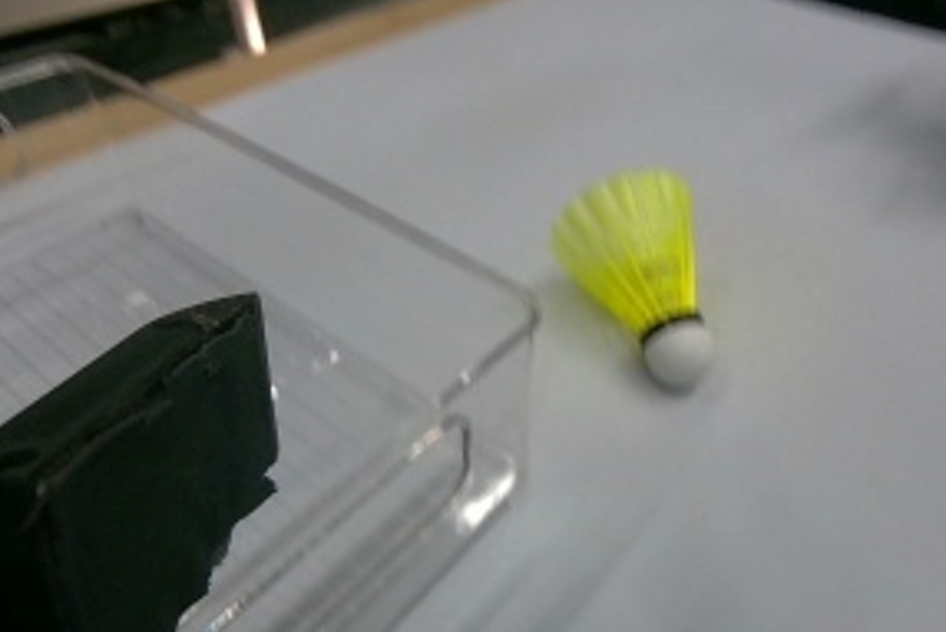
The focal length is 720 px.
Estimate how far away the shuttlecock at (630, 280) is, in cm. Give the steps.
Real size ≈ 7.4 cm
Opposite edges: (614, 177), (643, 356)
Size in the image = √((643 - 614)² + (356 - 177)²) = 181 px
Distance = focal length × real size / size in the image = 720 × 7.4 / 181 = 29.4 cm
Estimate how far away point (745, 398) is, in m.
0.28
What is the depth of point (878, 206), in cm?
39.2
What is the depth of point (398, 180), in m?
0.38
